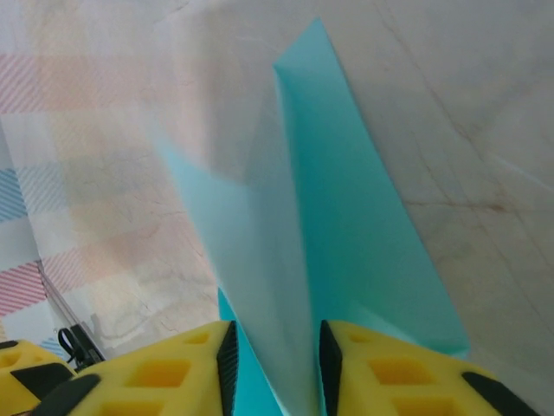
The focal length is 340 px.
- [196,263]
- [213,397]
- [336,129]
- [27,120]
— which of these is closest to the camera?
[213,397]

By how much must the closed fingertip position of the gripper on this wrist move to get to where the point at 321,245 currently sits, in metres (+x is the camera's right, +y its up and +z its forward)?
(0.014, 0.023, 0.017)

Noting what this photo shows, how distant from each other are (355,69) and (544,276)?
63mm

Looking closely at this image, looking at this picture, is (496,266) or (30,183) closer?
(496,266)

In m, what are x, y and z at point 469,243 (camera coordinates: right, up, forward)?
(0.045, -0.008, 0.078)

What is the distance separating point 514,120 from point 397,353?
52mm

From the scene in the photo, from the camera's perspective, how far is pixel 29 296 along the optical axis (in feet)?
2.054

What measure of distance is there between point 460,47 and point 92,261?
1.135ft

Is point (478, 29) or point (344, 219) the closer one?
point (478, 29)

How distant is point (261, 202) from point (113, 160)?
14.0 centimetres

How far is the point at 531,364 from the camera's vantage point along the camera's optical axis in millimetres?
75

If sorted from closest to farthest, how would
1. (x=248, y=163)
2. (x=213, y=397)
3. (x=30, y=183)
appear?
(x=213, y=397) < (x=248, y=163) < (x=30, y=183)

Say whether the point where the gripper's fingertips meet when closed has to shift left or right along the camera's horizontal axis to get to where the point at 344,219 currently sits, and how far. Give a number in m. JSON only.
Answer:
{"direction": "right", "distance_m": 0.020}

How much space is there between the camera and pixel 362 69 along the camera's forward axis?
0.085 meters

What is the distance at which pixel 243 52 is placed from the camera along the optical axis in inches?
4.41

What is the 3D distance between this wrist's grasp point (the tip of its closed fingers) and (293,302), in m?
0.023

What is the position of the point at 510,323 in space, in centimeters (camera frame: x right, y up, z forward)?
(5.4, -2.6, 7.6)

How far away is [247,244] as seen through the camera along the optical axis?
0.134 metres

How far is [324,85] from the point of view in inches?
3.70

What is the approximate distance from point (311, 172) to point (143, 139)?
11.4 cm

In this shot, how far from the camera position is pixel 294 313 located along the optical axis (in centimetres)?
11.2

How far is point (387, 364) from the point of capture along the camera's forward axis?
69mm

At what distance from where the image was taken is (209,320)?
182 millimetres

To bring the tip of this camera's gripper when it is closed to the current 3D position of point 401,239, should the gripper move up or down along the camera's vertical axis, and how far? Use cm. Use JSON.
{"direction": "up", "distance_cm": 2.7}

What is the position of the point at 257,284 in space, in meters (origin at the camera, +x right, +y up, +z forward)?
(-0.006, -0.028, 0.128)

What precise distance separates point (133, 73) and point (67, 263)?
13.65 inches

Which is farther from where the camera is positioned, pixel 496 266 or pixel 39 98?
pixel 39 98
